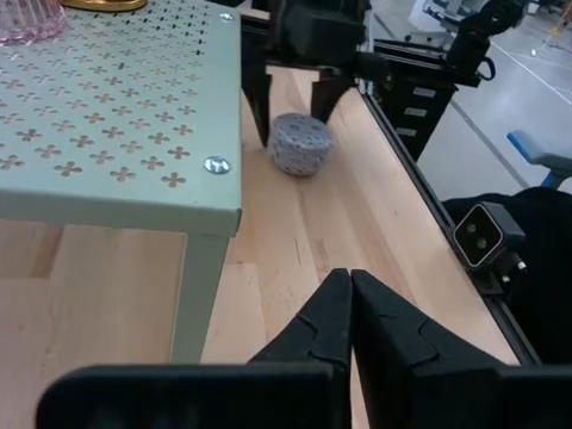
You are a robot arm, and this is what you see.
Depth-wise, of the spot at pixel 447,92 and the spot at pixel 159,100, the nearer is the spot at pixel 159,100.
Of the spot at pixel 567,334 and the spot at pixel 517,344, the shallower in depth is the spot at pixel 517,344.
In this image, the depth of the spot at pixel 122,69 is roughly 0.186 m.
